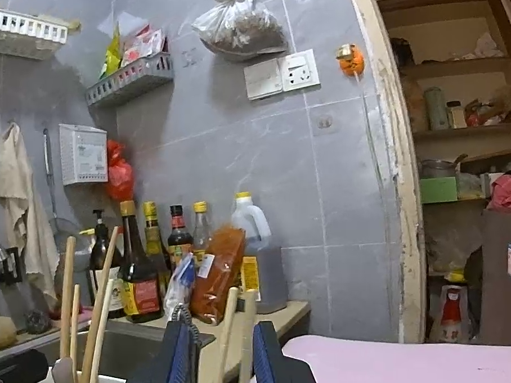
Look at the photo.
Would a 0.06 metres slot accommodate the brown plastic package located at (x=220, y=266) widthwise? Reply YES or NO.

NO

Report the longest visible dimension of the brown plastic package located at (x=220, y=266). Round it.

0.20 metres

